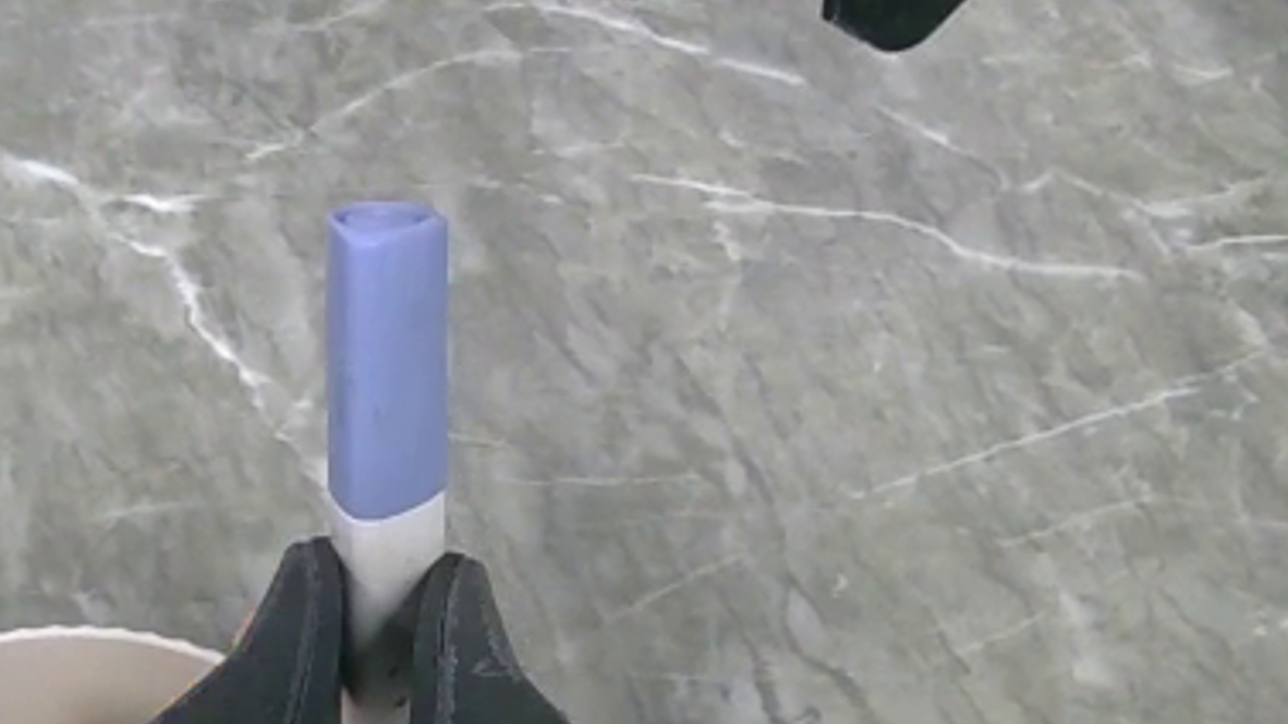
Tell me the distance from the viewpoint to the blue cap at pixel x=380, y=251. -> 12.6cm.
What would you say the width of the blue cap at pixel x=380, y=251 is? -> 1.1cm.
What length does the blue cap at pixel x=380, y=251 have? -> 3.1cm.
